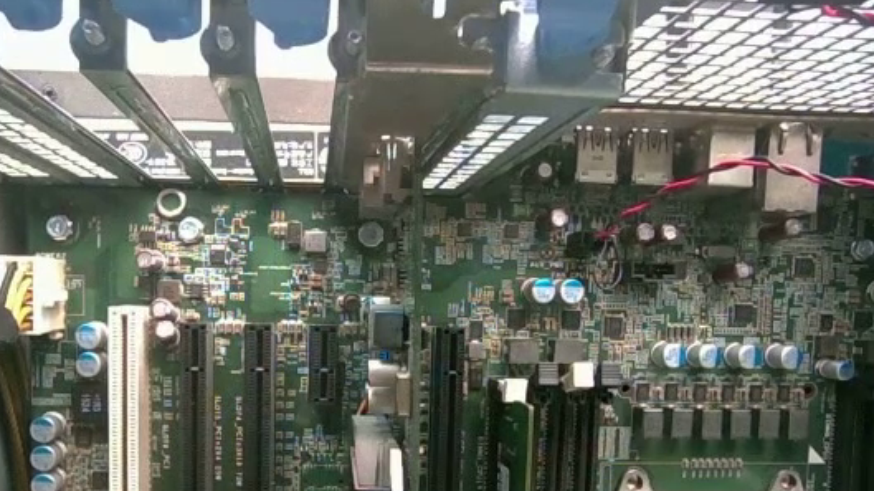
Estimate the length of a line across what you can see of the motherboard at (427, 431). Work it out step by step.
Real size ≈ 27.3 cm
Opposite edges: (33, 465), (834, 397)
Size in the image = √((834 - 33)² + (465 - 397)²) = 804 px
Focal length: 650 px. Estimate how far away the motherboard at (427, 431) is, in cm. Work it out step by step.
Distance = focal length × real size / size in the image = 650 × 27.3 / 804 = 22.1 cm
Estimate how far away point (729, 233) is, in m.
0.219
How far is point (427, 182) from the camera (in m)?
0.190
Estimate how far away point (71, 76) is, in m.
0.111
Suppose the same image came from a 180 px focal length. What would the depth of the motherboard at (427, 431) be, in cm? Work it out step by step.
Distance = focal length × real size / size in the image = 180 × 27.3 / 804 = 6.1 cm
